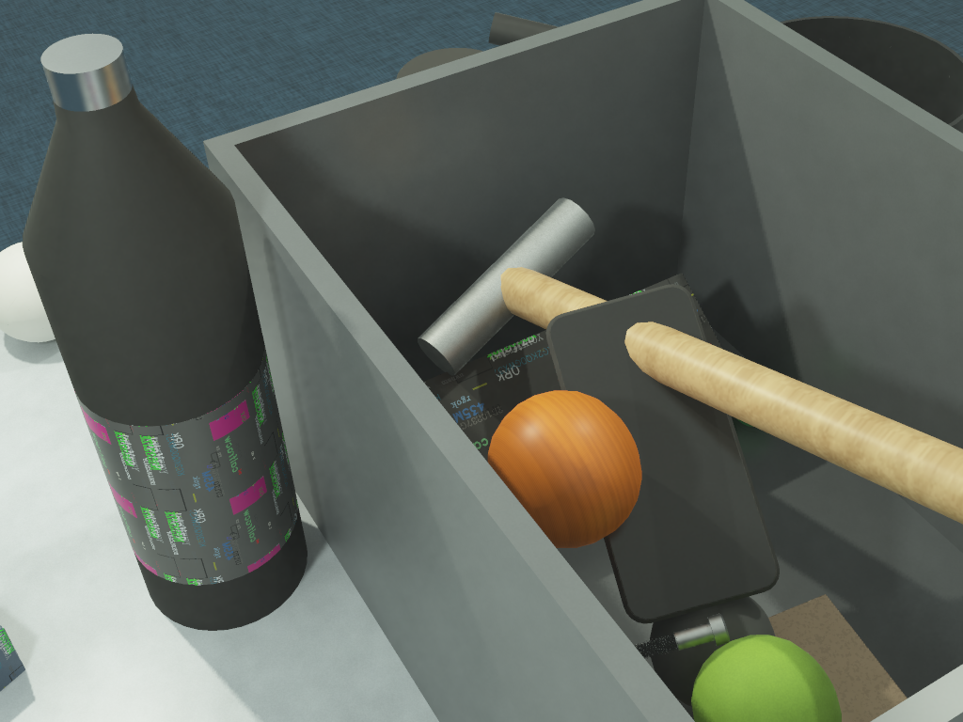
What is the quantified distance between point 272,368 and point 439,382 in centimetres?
8.7

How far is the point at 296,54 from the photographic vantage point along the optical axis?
2377 millimetres

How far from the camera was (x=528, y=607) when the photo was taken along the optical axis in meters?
0.404

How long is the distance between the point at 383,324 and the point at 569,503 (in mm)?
240

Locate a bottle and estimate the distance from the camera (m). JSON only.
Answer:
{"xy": [163, 346], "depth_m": 0.499}

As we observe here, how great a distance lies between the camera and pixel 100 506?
699 mm

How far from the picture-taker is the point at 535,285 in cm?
61.0

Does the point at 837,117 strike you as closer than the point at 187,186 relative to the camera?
No

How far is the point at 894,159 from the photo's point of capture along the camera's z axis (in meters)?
0.587

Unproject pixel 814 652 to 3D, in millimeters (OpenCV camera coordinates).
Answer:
(153, 134, 557)

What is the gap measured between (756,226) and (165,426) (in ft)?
1.191

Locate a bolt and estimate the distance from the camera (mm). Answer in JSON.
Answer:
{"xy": [688, 637], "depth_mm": 503}

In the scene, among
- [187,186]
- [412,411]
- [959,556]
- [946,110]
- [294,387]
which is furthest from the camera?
[946,110]

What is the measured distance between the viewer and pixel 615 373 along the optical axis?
21.81 inches

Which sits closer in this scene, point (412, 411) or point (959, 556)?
point (412, 411)

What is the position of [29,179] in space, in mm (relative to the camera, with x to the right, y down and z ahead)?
(-780, -314, 2093)

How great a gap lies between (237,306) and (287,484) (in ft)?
0.419

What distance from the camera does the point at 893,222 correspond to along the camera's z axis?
23.78 inches

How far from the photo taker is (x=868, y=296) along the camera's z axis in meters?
0.642
